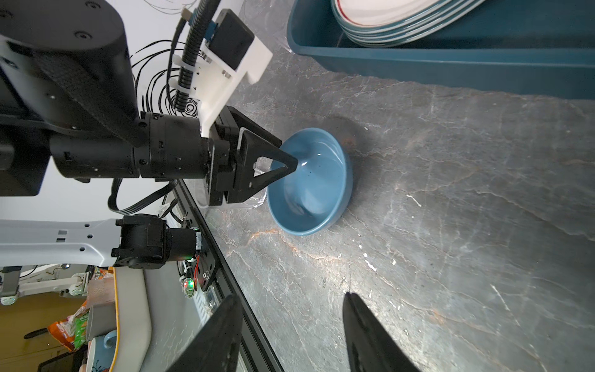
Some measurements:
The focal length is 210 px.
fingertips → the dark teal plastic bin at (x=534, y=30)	24.9 centimetres
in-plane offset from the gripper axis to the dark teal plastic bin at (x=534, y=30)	18.4 centimetres right and 11.4 centimetres up
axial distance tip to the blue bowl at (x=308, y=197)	17.9 centimetres
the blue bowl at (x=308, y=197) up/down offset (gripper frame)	5.1 centimetres down
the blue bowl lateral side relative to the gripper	right
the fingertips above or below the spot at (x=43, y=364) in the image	above
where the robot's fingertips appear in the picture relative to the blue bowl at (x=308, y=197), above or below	below
